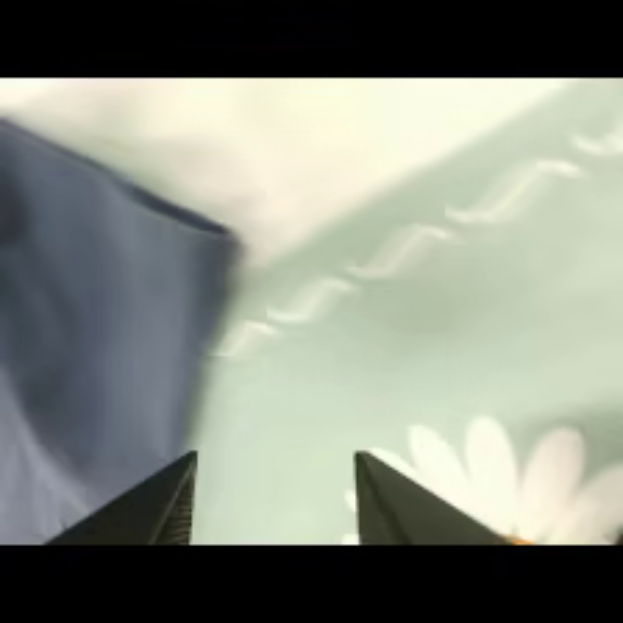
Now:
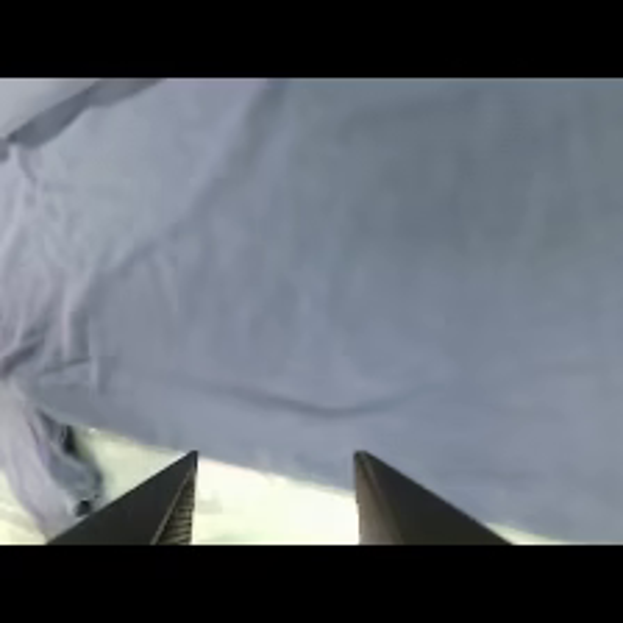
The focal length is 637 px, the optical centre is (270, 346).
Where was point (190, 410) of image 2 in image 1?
out of view
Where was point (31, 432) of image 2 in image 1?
out of view
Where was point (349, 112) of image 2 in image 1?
[74, 407]
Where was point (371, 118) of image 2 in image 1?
[88, 409]
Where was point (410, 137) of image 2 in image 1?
[115, 420]
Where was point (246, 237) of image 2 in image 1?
[49, 498]
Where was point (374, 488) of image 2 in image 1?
on the gripper
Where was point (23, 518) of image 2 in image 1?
out of view
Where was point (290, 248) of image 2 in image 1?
[79, 502]
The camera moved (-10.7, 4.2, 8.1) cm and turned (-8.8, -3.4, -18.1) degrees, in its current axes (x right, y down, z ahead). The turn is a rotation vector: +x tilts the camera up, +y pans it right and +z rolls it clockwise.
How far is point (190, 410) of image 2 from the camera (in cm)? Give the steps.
Same point in image 1: out of view, so can't triangulate
Depth by eye ≈ 37.7 cm
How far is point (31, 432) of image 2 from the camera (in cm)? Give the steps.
Same point in image 1: out of view, so can't triangulate
Depth by eye ≈ 53.2 cm
